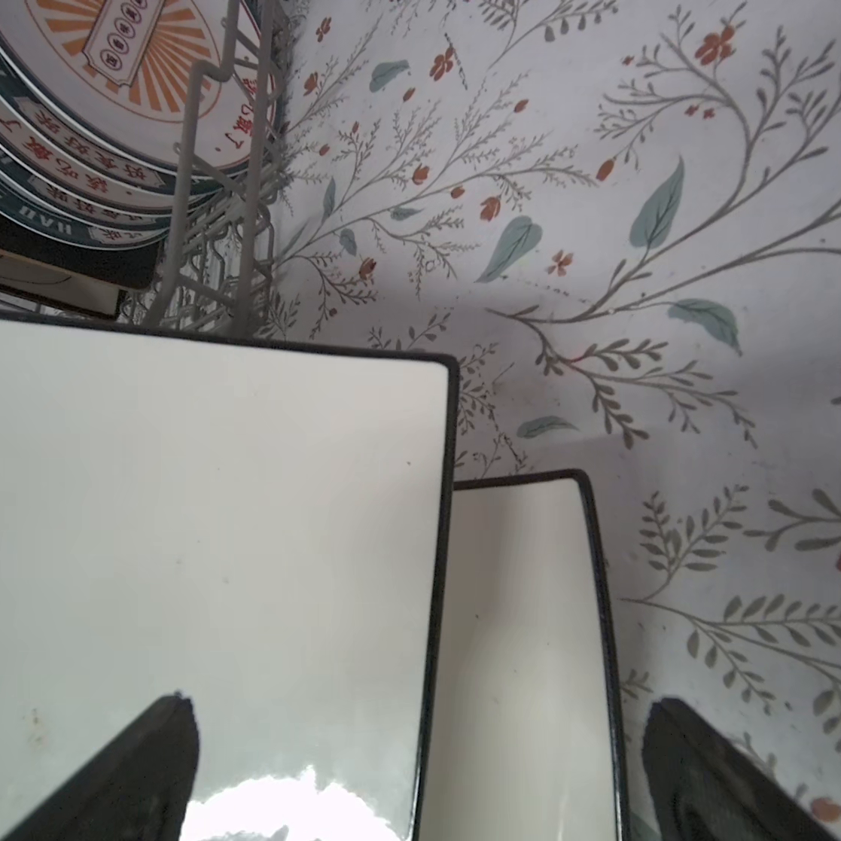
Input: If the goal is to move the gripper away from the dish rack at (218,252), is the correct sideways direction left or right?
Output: right
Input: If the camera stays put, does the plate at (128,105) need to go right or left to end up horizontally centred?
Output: right
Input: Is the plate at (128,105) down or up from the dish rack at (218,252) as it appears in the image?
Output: up
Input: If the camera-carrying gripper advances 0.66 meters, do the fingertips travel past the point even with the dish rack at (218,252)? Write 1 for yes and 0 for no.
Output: 1
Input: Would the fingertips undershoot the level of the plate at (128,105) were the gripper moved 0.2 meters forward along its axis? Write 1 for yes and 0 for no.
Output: 1
